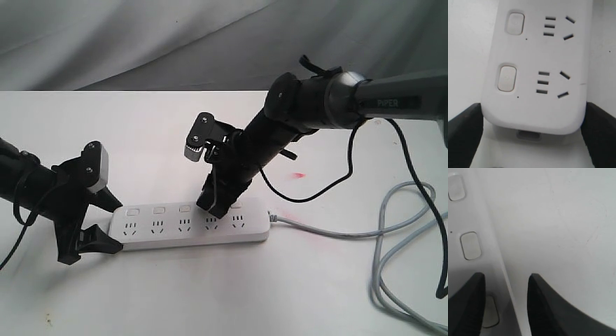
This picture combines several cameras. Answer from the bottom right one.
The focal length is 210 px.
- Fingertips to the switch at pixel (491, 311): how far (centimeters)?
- approx. 1 cm
